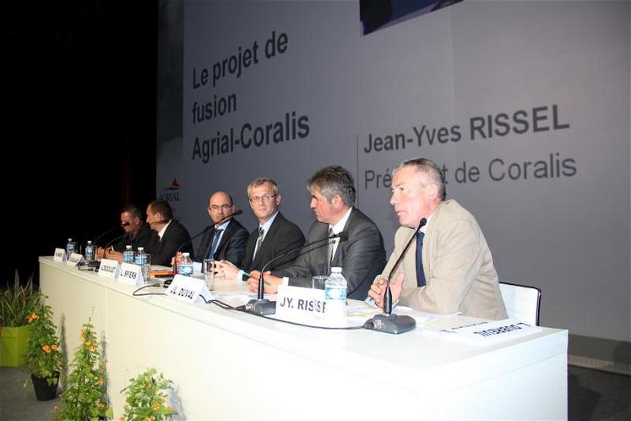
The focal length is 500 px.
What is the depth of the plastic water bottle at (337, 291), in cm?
135.8
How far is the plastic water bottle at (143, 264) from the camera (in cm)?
261.3
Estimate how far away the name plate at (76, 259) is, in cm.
330.1
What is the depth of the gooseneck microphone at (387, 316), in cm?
131.6
